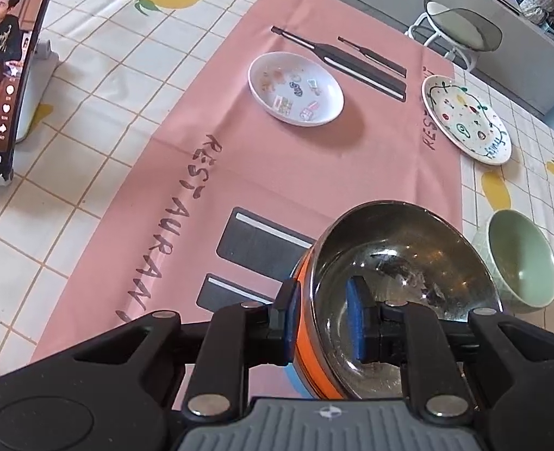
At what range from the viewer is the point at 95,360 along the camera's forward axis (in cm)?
7.8

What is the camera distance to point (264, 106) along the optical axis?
338mm

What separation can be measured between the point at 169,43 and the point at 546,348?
38.4 cm

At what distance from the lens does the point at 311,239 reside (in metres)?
0.299

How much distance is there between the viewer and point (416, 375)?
6.9cm

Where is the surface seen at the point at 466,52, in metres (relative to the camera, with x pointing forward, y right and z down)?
(1.136, 0.613, -0.565)

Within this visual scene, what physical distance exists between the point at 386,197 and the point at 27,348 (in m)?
0.301

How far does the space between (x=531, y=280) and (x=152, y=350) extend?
13.94 inches

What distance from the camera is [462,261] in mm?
204

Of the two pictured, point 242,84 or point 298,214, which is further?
point 242,84

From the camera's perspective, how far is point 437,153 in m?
0.403

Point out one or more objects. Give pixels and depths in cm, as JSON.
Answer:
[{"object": "pink runner", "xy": [197, 130], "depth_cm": 31.4}, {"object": "small plate", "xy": [296, 87], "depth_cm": 37.4}]

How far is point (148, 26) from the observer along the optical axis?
35.6 cm

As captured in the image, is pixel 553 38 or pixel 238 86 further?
pixel 553 38

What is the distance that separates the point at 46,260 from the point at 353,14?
483 millimetres

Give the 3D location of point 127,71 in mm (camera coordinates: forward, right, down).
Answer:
(320, -134, -130)

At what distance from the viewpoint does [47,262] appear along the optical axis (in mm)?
228

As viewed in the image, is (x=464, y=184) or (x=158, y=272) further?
(x=464, y=184)
